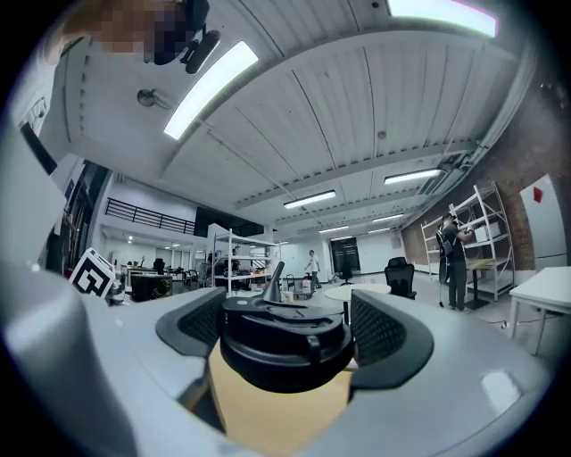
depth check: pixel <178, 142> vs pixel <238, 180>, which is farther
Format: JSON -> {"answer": "pixel <238, 180>"}
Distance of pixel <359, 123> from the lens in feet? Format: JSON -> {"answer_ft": 4.6}
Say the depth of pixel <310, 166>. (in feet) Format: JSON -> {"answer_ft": 7.4}
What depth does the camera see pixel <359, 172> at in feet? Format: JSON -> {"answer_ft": 7.0}
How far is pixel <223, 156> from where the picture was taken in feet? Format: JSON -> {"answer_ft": 6.1}
